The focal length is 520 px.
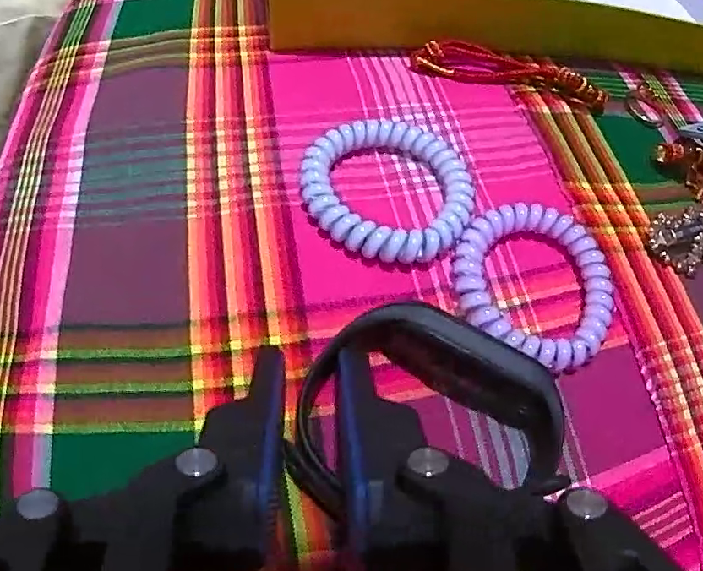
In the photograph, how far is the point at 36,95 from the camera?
0.172m

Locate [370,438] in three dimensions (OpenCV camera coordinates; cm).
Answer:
(0.4, 2.7, 8.9)

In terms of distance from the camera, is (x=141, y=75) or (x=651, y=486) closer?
(x=651, y=486)

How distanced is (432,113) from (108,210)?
0.117 m

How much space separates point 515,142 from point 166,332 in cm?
13.5

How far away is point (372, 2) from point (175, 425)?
0.161 metres

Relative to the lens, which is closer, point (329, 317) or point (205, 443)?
point (205, 443)

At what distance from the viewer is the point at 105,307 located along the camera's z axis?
13.1cm

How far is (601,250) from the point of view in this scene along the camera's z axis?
0.157 metres

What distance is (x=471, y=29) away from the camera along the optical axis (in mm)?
191

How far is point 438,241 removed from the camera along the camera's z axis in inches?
5.69

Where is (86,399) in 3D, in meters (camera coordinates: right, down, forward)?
(-0.066, 0.030, 0.118)

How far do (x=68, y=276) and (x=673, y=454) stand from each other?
0.597 ft

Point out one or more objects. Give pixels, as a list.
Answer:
- red cord bracelet (502, 69)
- black bangle (451, 365)

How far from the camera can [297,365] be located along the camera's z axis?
0.131m

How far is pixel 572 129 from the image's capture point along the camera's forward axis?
0.607 feet

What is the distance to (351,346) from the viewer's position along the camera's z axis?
0.125 meters
